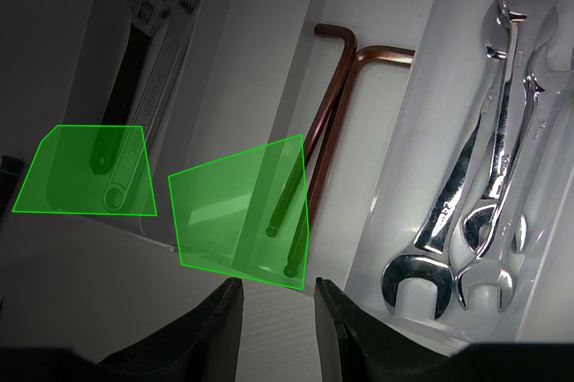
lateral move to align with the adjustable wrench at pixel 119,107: left: 0.14 meters
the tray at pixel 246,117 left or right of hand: left
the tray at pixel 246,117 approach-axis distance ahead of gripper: 0.19 meters
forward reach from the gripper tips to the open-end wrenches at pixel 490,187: 0.10 meters
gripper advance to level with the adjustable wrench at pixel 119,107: 0.22 meters
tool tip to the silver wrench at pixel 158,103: 0.24 meters
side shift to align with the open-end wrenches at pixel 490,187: right: 0.14 meters
